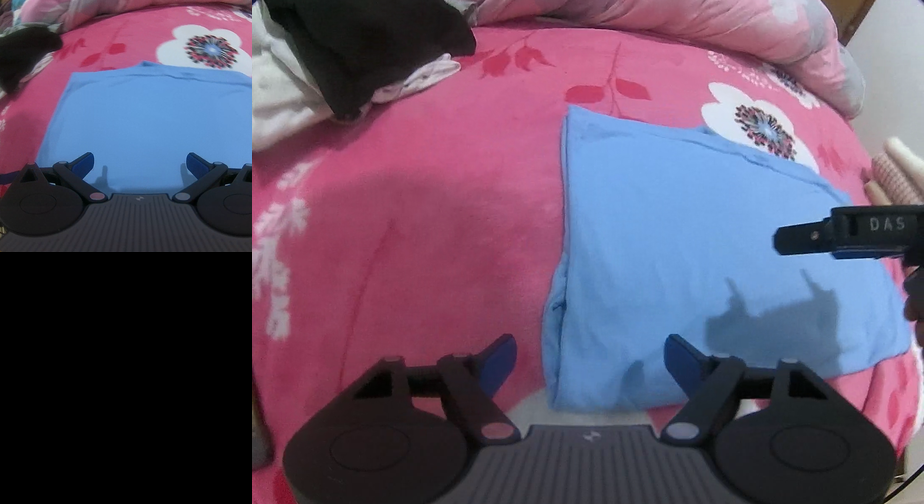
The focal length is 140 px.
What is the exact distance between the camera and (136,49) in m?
0.30

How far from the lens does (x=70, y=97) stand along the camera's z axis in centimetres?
28.2

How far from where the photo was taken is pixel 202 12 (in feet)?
1.03

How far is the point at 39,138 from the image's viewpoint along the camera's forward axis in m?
0.27

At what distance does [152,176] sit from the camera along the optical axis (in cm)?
18.6

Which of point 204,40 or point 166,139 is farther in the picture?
point 204,40

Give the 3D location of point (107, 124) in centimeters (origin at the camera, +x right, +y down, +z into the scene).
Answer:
(-3.0, -0.2, 23.6)

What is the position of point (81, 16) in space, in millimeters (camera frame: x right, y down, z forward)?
(-168, -384, 384)

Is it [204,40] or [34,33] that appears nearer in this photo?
[204,40]

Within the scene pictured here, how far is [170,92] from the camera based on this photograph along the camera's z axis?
0.761 feet

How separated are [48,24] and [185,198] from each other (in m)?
0.64

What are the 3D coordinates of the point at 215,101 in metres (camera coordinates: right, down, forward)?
(0.147, -0.039, 0.202)

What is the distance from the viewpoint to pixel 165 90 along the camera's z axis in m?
0.24

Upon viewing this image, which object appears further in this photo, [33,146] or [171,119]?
[33,146]

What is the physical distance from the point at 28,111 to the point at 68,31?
1.159 ft

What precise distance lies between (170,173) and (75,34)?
1.688 feet

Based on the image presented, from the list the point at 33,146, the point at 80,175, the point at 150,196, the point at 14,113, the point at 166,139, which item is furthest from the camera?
the point at 14,113

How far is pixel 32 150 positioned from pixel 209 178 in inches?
12.31

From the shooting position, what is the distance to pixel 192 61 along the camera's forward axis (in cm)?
25.1

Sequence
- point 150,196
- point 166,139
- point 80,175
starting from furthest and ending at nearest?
point 166,139
point 80,175
point 150,196

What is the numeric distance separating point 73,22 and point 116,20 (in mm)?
173

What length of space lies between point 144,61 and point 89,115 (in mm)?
150

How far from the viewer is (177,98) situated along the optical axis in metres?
0.22
